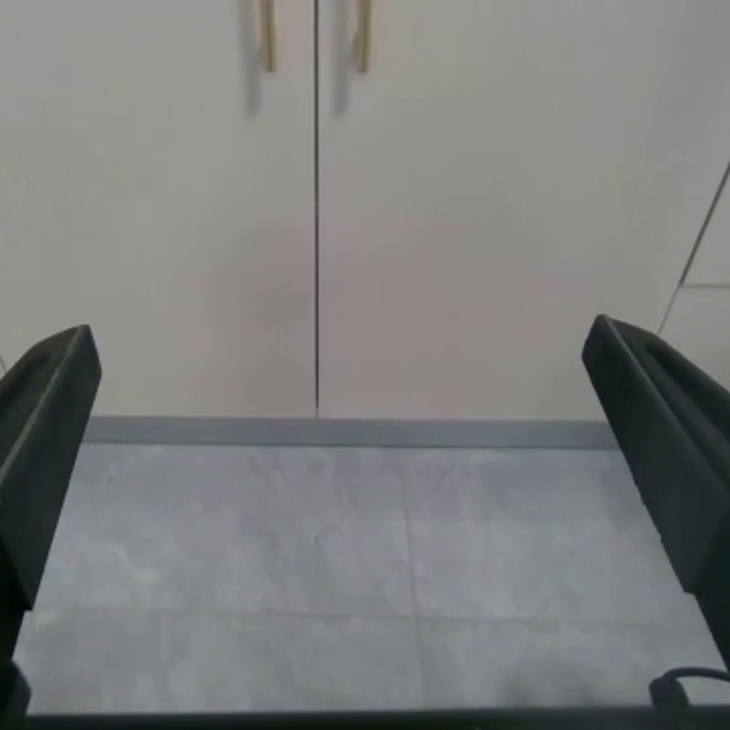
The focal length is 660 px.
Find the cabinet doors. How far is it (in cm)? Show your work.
Pixel: (499, 183)
Edges: (321, 210), (706, 210)
Span in the image = 706 - 321 = 385 px
Actual span ≈ 41.1 cm
Distance = focal length × actual span / span in the image = 660 × 41.1 / 385 = 70.5 cm
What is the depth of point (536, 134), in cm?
64.8
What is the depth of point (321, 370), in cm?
86.8
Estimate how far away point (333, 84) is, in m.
0.622
